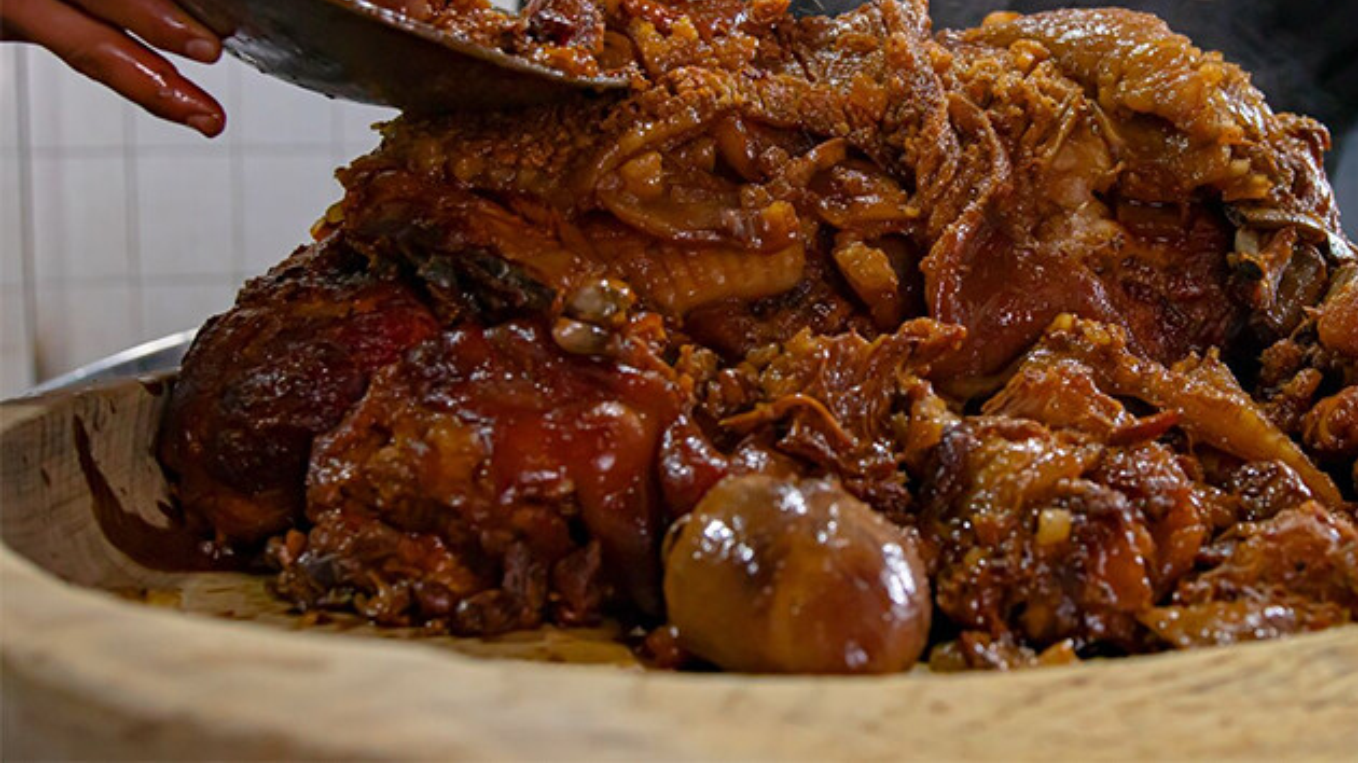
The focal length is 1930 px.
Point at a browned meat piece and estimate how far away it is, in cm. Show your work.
Location: (492, 486)
Edge pixels: (285, 563), (686, 404)
Size in pixels = √((686 − 285)² + (563 − 404)²) = 431 px
Real size ≈ 11.5 cm
Depth = focal length × real size ÷ size in pixels = 1930 × 11.5 ÷ 431 = 51.5 cm
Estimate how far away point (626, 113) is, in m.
0.578
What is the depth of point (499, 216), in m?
0.562
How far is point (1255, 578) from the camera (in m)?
0.496
